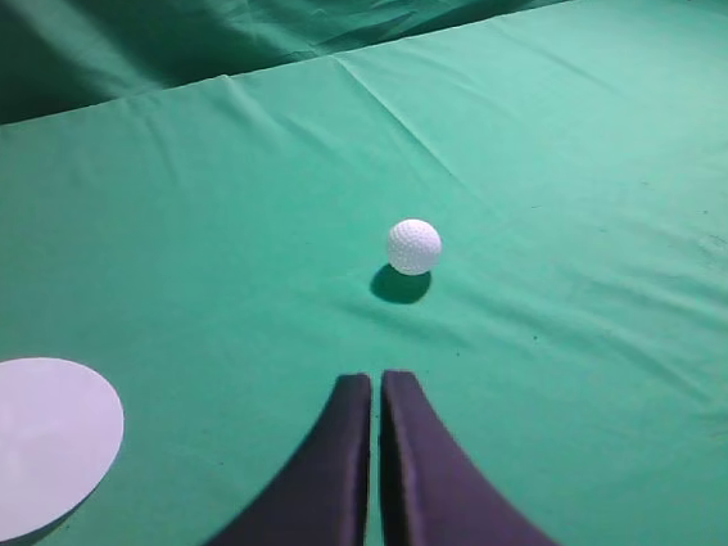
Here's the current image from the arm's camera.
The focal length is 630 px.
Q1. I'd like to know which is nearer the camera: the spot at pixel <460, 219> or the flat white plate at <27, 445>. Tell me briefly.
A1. Going with the flat white plate at <27, 445>.

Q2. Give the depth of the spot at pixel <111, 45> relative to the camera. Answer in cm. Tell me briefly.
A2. 67.8 cm or so.

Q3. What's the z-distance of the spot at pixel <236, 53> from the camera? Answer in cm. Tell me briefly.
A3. It's roughly 74.2 cm from the lens.

